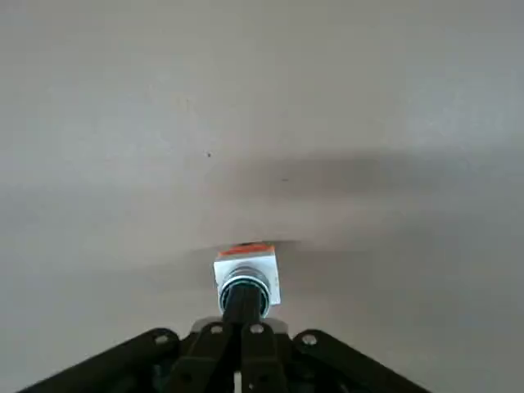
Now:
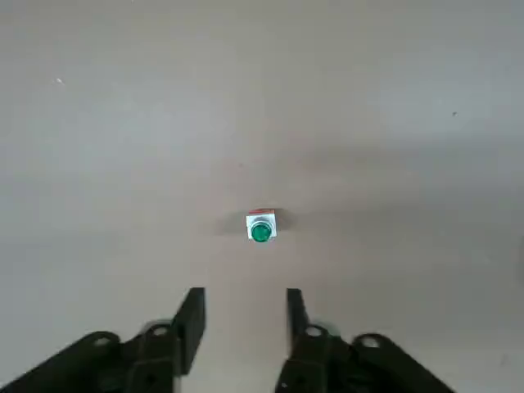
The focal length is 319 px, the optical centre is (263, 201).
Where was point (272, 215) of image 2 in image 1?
[270, 258]
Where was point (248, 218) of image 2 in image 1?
[219, 266]
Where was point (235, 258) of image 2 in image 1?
hidden
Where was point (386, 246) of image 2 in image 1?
[494, 313]
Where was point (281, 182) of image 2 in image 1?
[288, 188]
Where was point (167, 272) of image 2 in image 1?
[65, 365]
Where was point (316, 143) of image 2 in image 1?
[360, 108]
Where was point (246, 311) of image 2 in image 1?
out of view
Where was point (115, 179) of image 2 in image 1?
out of view
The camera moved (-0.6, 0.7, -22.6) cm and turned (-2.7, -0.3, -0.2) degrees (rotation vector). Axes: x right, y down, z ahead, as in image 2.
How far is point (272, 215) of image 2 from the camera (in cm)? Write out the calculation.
In image 1: (270, 258)
Lens distortion: small
Corrected for the turn = (270, 258) rotated by (2.7, 0.3, 0.2) degrees = (271, 243)
Disparity in y = 243 - 215 = 28 px
Pixels from centre = 243 - 201 = 42 px
Depth = (focal length · move down - pixels from centre · move ahead) / disparity = (319 · 0.7 - 42 · (-22.6)) / 28 = (223.3 - (-949.2)) / 28 = 1172.5 / 28 = 41.9 cm
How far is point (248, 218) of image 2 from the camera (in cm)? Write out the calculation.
In image 1: (219, 266)
Lens distortion: small
Corrected for the turn = (219, 266) rotated by (2.7, 0.3, 0.2) degrees = (221, 250)
Disparity in y = 250 - 218 = 32 px
Pixels from centre = 250 - 201 = 49 px
Depth = (focal length · move down - pixels from centre · move ahead) / disparity = (319 · 0.7 - 49 · (-22.6)) / 32 = (223.3 - (-1107.4)) / 32 = 1330.7 / 32 = 41.6 cm
